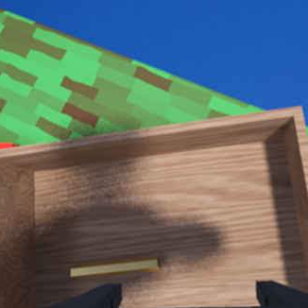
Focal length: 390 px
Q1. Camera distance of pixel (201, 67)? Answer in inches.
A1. 48.0 in

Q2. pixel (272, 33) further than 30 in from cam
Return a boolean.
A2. True

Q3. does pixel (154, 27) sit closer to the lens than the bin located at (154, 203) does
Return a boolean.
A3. False

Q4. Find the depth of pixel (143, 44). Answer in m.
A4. 1.277 m

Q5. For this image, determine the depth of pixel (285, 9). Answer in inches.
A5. 47.4 in

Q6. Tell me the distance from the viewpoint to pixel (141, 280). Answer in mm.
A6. 260 mm

